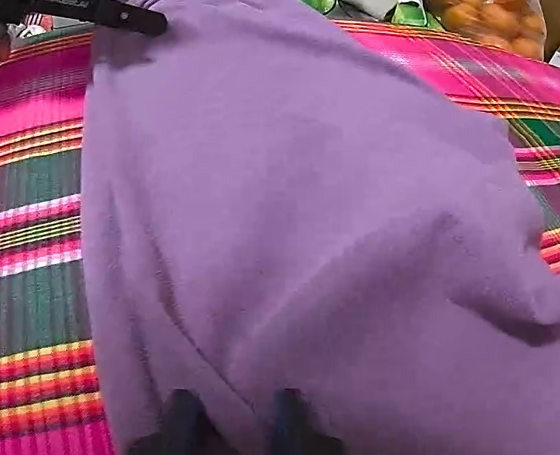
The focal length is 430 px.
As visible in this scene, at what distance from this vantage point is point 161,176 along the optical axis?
185 mm

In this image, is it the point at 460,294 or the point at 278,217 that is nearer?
the point at 460,294

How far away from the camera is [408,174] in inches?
7.75

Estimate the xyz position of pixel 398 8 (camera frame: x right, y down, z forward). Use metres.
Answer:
(0.247, -0.451, 0.772)

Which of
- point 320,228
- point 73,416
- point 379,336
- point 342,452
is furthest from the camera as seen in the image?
point 320,228

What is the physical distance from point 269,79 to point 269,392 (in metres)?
0.20

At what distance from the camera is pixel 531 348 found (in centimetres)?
14.6

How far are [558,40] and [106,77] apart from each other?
1509 mm

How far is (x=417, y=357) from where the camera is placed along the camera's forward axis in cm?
13.7

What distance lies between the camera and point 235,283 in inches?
5.81

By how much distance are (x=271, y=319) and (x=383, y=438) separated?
0.176 feet

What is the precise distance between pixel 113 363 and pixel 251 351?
4.5 cm

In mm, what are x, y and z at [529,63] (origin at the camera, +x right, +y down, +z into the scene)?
(344, -236, 486)

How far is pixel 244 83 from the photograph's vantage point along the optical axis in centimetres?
24.9

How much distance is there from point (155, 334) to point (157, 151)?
0.323ft

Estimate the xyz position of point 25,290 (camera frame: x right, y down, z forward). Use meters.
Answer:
(-0.097, 0.022, 0.142)

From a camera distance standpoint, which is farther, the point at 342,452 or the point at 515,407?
the point at 515,407

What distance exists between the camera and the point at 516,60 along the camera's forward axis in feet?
1.54

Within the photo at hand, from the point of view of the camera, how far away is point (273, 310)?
0.14 meters

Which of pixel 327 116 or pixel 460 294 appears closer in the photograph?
pixel 460 294

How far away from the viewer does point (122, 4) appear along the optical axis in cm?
24.5

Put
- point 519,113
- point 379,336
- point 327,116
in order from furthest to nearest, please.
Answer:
point 519,113
point 327,116
point 379,336

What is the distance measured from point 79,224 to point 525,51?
89.7cm
